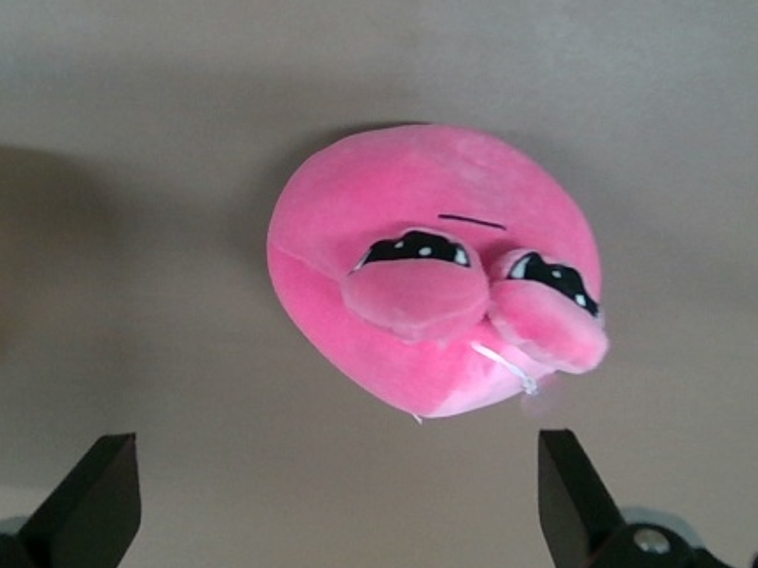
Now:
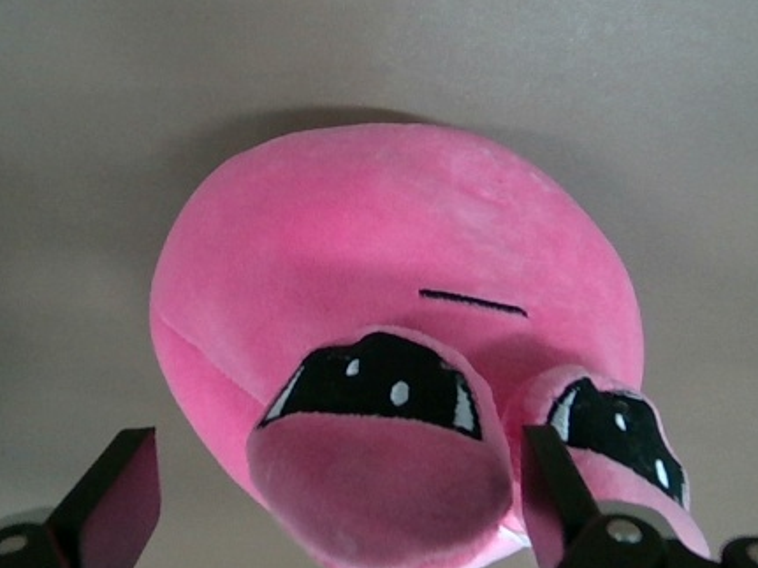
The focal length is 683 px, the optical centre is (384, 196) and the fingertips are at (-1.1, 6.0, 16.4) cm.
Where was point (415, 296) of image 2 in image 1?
[436, 217]
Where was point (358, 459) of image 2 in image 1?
[404, 276]
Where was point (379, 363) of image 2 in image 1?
[414, 241]
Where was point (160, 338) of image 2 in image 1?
[276, 263]
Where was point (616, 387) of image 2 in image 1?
[558, 262]
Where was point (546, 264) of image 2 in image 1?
[519, 203]
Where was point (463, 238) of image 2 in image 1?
[465, 186]
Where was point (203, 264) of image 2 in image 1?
[303, 210]
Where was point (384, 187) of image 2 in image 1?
[414, 158]
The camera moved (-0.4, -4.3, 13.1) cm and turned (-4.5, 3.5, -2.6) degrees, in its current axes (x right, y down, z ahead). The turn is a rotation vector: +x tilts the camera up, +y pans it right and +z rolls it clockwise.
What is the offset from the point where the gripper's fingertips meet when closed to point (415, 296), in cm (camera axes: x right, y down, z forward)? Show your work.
In image 1: (436, 217)
Lens distortion: small
Without the rotation = (436, 217) rotated by (4.5, -3.5, 2.6) degrees = (394, 165)
Disparity in y = 165 − 296 = -131 px
Pixels from centre = 165 − 196 = -31 px
Depth = (focal length × move down − pixels from centre × move ahead) ÷ disparity = (683 × (-4.3) − (-31) × 13.1) ÷ (-131) = (-2936.9 − (-406.1)) ÷ (-131) = -2530.8 ÷ (-131) = 19.3 cm
Right of the camera = (x − centre x) × depth ÷ focal length = (415 − 384) × 19.3 ÷ 683 = 0.9 cm
Down from the camera = (y − centre y) × depth ÷ focal length = (296 − 196) × 19.3 ÷ 683 = 2.8 cm
From the fingertips = (right, down, depth) − fingertips = (0.9, 2.8, 19.3) − (-1.1, 6.0, 16.4) = (2.0, -3.2, 2.9) cm
Between the fingers? no
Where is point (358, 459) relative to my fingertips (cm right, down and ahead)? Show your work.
In image 1: (404, 276)
Lens distortion: small
Without the rotation = (404, 276) rotated by (4.5, -3.5, 2.6) degrees = (360, 222)
Disparity in y = 222 − 459 = -237 px
Pixels from centre = 222 − 196 = 26 px
Depth = (focal length × move down − pixels from centre × move ahead) ÷ disparity = (683 × (-4.3) − 26 × 13.1) ÷ (-237) = (-2936.9 − 340.6) ÷ (-237) = -3277.5 ÷ (-237) = 13.8 cm
Right of the camera = (x − centre x) × depth ÷ focal length = (358 − 384) × 13.8 ÷ 683 = -0.5 cm
Down from the camera = (y − centre y) × depth ÷ focal length = (459 − 196) × 13.8 ÷ 683 = 5.3 cm
From the fingertips = (right, down, depth) − fingertips = (-0.5, 5.3, 13.8) − (-1.1, 6.0, 16.4) = (0.6, -0.7, -2.6) cm
Between the fingers? yes
